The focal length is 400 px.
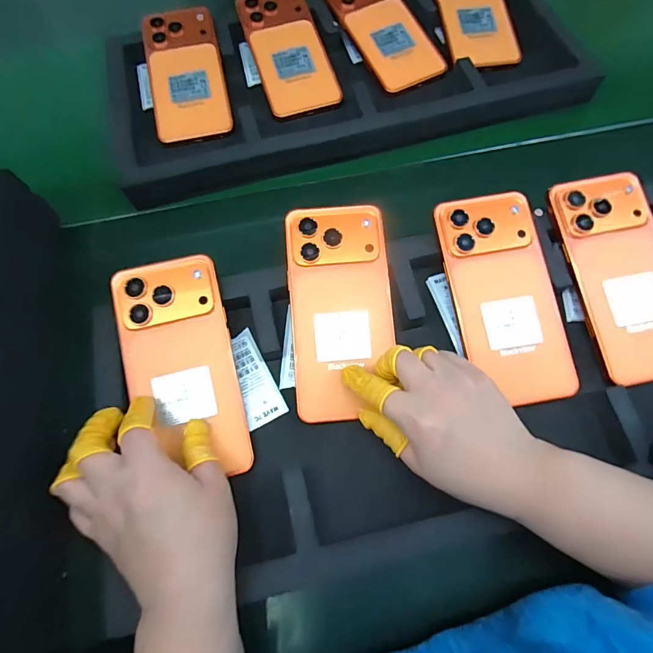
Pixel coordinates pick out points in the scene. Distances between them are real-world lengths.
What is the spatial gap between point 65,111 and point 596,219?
101.9 centimetres

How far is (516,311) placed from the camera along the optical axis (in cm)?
30.1

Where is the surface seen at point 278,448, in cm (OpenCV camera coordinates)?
(-3.5, 8.9, 28.9)

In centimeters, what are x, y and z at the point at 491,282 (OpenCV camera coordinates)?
(12.6, -3.4, 30.4)

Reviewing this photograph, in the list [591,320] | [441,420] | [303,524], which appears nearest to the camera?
[441,420]

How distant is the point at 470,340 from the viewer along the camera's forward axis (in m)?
0.30

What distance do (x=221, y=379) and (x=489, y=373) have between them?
19.8cm

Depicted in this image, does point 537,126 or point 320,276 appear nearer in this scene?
point 320,276

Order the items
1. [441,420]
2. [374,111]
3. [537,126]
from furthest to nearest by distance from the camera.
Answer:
[537,126]
[374,111]
[441,420]

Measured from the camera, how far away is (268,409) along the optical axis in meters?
0.30

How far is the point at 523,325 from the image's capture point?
299mm

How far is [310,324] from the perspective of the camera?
0.976ft

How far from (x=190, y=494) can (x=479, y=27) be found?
0.53 meters

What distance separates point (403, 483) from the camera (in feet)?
0.91

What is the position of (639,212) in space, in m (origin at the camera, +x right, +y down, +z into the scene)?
(0.248, -0.091, 0.314)

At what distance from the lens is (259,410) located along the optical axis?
302 millimetres

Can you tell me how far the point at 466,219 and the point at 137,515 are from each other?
0.30 meters

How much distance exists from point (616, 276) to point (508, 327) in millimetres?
96

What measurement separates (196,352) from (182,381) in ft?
0.08

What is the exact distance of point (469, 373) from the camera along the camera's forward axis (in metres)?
0.25

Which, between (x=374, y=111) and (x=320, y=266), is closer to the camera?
(x=320, y=266)

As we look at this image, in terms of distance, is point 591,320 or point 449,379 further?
point 591,320

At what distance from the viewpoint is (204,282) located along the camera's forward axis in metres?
0.30
